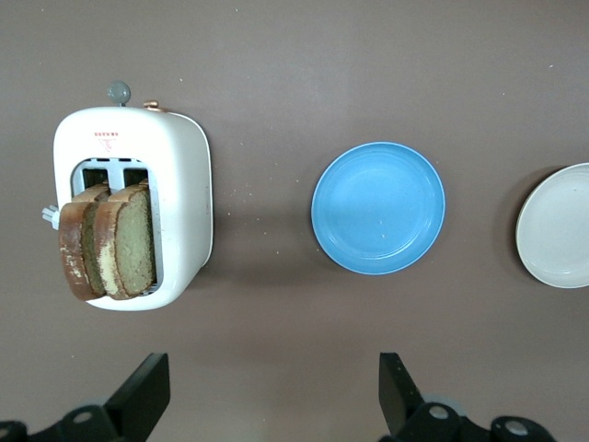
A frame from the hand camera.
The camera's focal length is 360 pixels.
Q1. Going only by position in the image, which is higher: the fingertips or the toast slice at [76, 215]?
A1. the toast slice at [76, 215]

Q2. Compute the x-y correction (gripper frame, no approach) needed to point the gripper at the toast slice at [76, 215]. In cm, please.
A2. left 18.8 cm / up 5.7 cm

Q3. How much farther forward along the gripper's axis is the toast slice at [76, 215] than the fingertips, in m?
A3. 0.159 m

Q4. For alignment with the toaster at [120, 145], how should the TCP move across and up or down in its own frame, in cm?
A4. left 16.8 cm / up 12.5 cm

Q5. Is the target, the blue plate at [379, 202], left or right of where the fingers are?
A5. right

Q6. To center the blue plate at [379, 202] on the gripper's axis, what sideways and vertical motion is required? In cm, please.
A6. right 13.4 cm / up 6.3 cm

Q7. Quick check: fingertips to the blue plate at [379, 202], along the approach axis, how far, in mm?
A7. 384 mm

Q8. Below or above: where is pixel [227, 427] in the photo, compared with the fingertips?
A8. below

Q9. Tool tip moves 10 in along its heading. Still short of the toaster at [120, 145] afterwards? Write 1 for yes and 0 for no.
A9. 0

